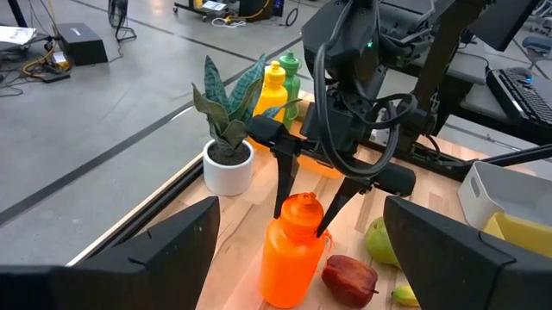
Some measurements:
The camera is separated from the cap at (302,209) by 0.3 metres.
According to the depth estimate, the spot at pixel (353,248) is 0.5 metres from the camera.
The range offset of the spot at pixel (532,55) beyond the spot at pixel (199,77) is 0.7 metres.
